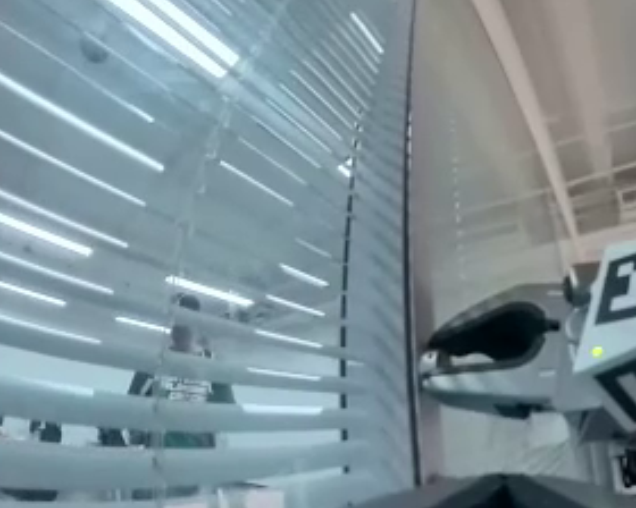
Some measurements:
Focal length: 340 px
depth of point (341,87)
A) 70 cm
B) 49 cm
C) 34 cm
C
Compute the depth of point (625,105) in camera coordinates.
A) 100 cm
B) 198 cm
B
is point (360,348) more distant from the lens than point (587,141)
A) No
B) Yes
A
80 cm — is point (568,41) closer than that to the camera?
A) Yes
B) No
B
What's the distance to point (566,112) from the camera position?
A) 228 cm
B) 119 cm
A
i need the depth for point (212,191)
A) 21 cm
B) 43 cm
A
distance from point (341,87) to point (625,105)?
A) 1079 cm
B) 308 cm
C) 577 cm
B
